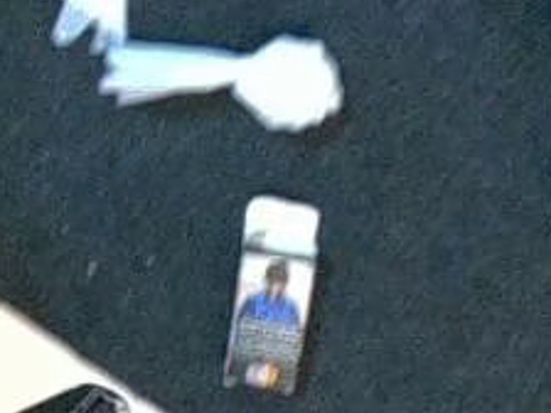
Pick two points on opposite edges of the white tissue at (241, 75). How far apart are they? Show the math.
Actual size ≈ 14.6 cm
Edge pixels: (107, 54), (340, 92)
Size in pixels = √((340 − 107)² + (92 − 54)²) = 236 px
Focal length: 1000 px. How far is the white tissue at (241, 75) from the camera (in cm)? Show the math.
Depth = focal length × actual size ÷ size in pixels = 1000 × 14.6 ÷ 236 = 61.9 cm
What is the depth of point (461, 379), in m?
0.69
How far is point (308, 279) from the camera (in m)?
0.65
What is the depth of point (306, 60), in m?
0.60
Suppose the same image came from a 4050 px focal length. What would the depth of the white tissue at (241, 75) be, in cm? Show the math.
Depth = focal length × actual size ÷ size in pixels = 4050 × 14.6 ÷ 236 = 250.6 cm
